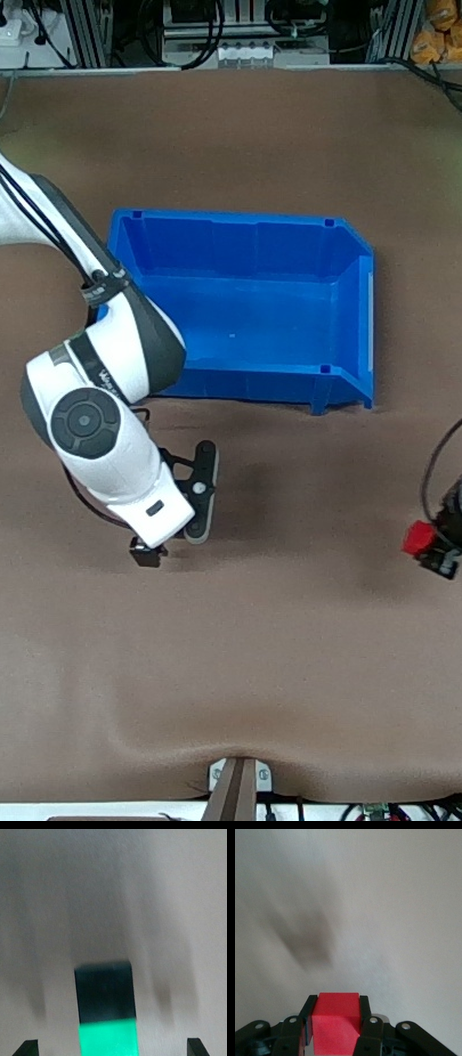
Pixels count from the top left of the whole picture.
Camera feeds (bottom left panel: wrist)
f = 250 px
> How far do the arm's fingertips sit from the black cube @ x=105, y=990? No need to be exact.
0.04 meters
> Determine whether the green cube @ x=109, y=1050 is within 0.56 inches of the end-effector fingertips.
no
